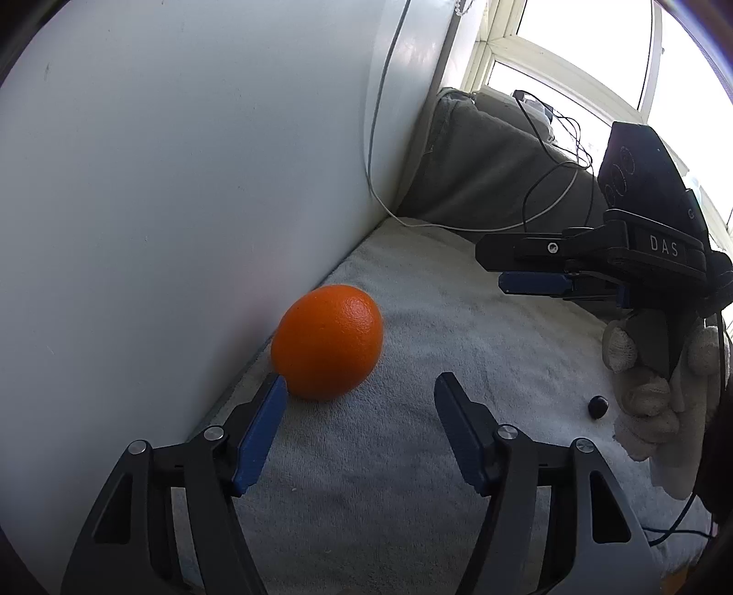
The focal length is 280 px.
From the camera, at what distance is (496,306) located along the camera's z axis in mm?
291

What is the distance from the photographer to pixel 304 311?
151 mm

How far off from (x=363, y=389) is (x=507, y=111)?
410mm

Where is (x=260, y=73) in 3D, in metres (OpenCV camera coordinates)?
(-0.038, -0.088, 0.075)

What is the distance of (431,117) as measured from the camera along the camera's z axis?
1.031 ft

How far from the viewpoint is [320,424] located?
0.155 m

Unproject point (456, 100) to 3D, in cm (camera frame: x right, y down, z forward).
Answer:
(13.2, -28.5, 29.9)

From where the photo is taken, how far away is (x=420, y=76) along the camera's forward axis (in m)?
0.242

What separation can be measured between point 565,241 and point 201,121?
0.144 metres

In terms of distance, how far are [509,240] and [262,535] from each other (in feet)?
0.616

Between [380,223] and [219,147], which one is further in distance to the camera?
[380,223]

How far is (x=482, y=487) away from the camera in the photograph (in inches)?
2.29

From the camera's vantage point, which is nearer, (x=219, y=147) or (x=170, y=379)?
(x=219, y=147)

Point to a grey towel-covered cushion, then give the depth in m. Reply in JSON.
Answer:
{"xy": [412, 458], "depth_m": 0.151}

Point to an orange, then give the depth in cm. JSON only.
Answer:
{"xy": [327, 342], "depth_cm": 14.4}

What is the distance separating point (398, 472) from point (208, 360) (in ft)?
0.408

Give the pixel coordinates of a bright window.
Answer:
(572, 46)

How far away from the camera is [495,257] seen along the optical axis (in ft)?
0.408

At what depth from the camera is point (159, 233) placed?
0.075 m

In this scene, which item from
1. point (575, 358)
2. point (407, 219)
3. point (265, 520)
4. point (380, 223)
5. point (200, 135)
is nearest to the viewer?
point (200, 135)
